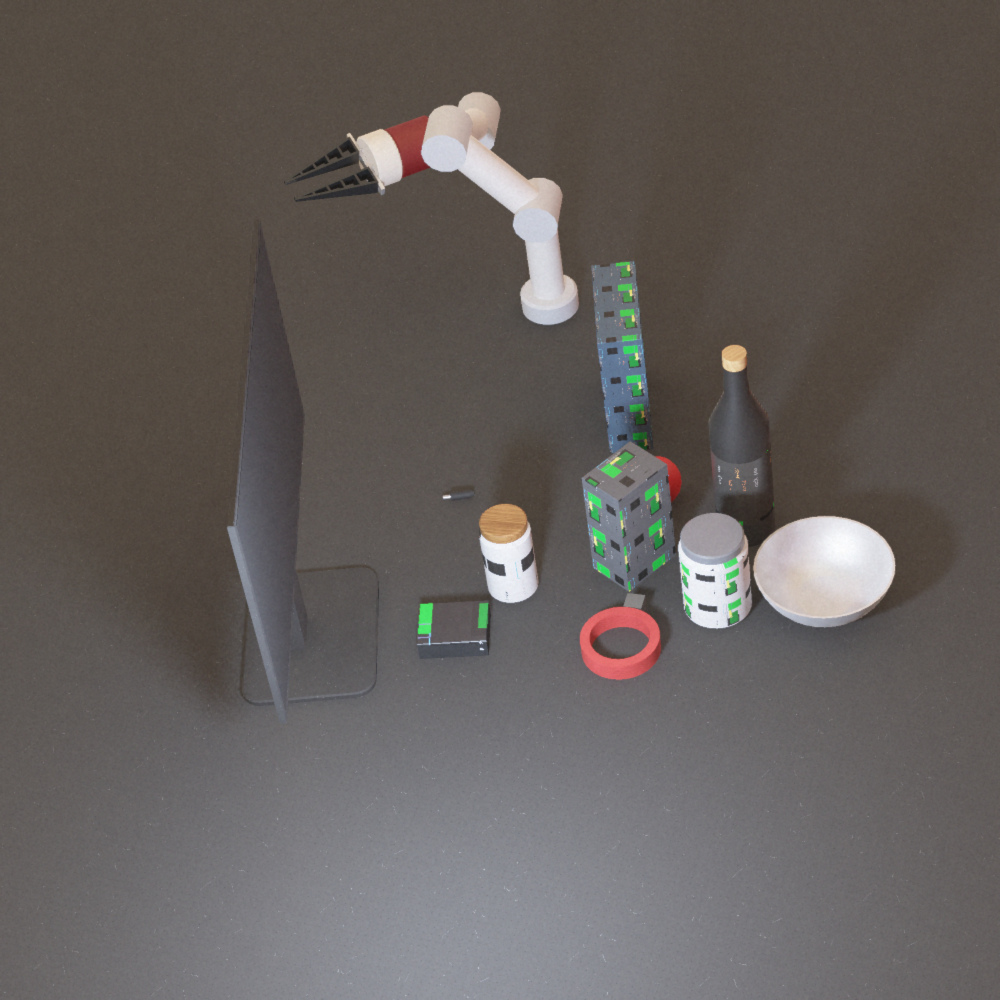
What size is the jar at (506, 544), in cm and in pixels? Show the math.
True size ~ 13.0 cm
Edges: (500, 504), (516, 601)
Apparent size = sqrt((516 - 500)**2 + (601 - 504)**2) = 98 px
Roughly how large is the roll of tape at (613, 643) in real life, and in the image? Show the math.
True size ~ 9.9 cm
Edges: (580, 643), (660, 643)
Apparent size = 660 - 580 = 80 px
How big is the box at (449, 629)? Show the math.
True size ~ 9.0 cm
Edges: (418, 631), (489, 627)
Apparent size = sqrt((489 - 418)**2 + (631 - 627)**2) = 71 px
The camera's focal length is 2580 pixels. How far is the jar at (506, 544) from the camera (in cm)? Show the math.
Distance from the camera = focal length * true size / apparent size = 2580 * 13.0 / 98 = 342.2 cm
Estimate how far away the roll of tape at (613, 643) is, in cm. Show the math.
Distance from the camera = focal length * true size / apparent size = 2580 * 9.9 / 80 = 319.3 cm
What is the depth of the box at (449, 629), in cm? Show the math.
Distance from the camera = focal length * true size / apparent size = 2580 * 9.0 / 71 = 327.0 cm
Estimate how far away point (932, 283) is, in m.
3.643
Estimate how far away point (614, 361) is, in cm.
335.6
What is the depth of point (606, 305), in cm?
338.5
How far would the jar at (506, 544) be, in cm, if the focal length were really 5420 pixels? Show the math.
Distance from the camera = focal length * true size / apparent size = 5420 * 13.0 / 98 = 719.0 cm
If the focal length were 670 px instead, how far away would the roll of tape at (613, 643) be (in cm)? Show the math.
Distance from the camera = focal length * true size / apparent size = 670 * 9.9 / 80 = 82.9 cm
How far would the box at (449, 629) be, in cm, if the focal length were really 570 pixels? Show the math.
Distance from the camera = focal length * true size / apparent size = 570 * 9.0 / 71 = 72.3 cm
